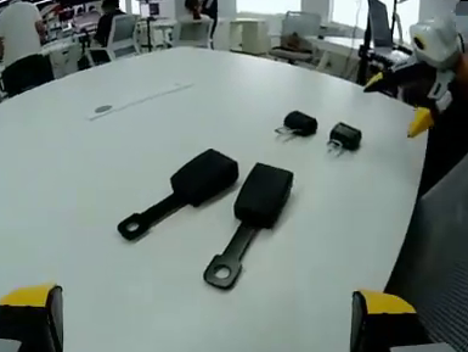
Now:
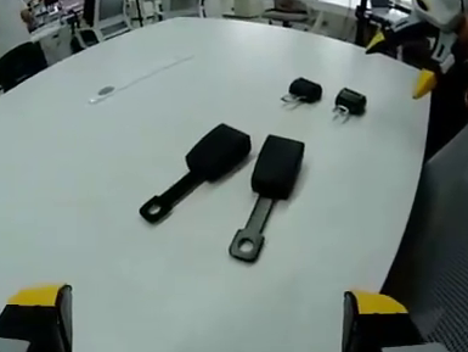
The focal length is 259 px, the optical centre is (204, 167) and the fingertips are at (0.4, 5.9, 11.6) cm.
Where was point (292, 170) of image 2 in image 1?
[279, 199]
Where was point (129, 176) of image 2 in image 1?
[115, 191]
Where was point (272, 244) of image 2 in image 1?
[251, 272]
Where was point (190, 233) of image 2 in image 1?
[166, 254]
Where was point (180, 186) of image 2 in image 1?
[161, 207]
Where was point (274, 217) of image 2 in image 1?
[255, 245]
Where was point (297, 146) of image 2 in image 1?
[285, 176]
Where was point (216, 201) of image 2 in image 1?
[197, 225]
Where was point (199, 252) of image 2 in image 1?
[174, 275]
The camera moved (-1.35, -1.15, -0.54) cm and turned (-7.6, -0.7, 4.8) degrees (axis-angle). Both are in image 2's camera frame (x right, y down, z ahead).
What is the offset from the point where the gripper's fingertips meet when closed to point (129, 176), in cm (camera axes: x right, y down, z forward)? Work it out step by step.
In image 1: (115, 191)
Lens distortion: too large to triangulate
Estimated depth ~ 31.8 cm
Right of the camera ~ -9.5 cm
Down from the camera ~ 1.1 cm
Offset = (right, down, depth) - fingertips = (-9.5, 1.1, 31.8) - (0.4, 5.9, 11.6) = (-9.9, -4.8, 20.2) cm
Would the fingertips close on that exact spot? no
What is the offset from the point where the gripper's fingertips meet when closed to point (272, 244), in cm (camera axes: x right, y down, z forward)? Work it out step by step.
In image 1: (251, 272)
Lens distortion: too large to triangulate
Estimated depth ~ 23.3 cm
Right of the camera ~ 6.5 cm
Down from the camera ~ 7.3 cm
Offset = (right, down, depth) - fingertips = (6.5, 7.3, 23.3) - (0.4, 5.9, 11.6) = (6.1, 1.4, 11.7) cm
Would the fingertips close on that exact spot? no
